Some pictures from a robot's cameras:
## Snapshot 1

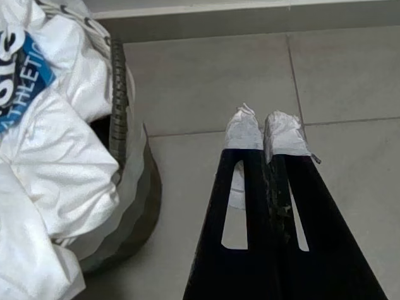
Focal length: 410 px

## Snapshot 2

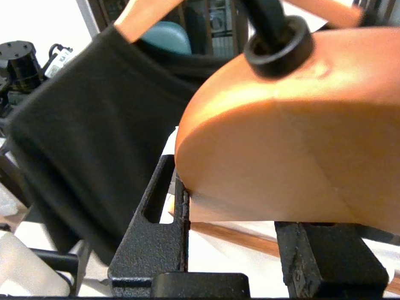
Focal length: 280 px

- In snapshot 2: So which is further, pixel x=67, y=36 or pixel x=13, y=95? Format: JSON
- {"answer": "pixel x=67, y=36"}
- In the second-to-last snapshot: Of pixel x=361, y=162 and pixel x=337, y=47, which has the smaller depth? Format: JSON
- {"answer": "pixel x=361, y=162"}
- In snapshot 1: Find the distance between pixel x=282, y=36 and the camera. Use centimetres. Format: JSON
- {"answer_cm": 86}
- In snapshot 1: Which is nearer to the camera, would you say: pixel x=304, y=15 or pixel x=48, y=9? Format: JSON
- {"answer": "pixel x=48, y=9"}
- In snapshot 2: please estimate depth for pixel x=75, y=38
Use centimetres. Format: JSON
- {"answer_cm": 147}
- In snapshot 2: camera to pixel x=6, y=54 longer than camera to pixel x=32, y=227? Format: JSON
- {"answer": false}
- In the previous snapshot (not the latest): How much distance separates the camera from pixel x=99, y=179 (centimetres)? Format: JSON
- {"answer_cm": 36}
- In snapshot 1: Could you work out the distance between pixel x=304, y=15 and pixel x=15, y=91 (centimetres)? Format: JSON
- {"answer_cm": 60}
